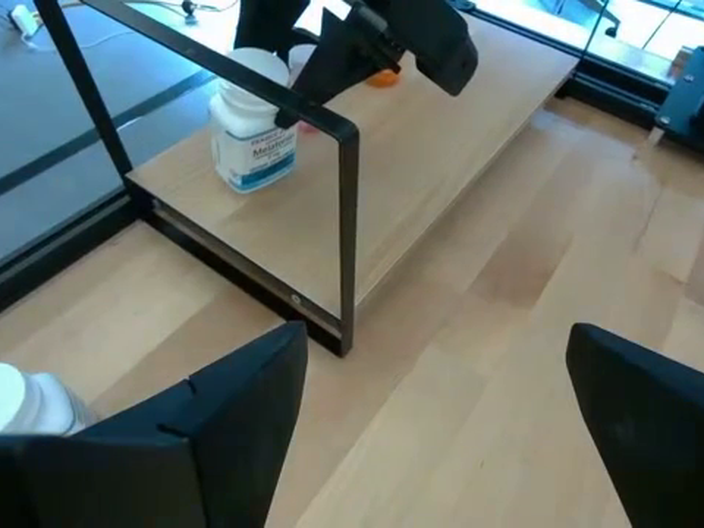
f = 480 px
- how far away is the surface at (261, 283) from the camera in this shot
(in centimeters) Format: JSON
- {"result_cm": 33.9}
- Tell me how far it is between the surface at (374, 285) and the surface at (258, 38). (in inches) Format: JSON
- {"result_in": 6.6}
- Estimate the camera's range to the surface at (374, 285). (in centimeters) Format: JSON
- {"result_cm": 29.9}
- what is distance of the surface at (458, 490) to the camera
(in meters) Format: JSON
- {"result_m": 0.265}
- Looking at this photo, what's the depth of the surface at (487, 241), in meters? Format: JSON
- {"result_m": 0.380}
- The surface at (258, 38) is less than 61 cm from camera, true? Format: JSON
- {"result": true}
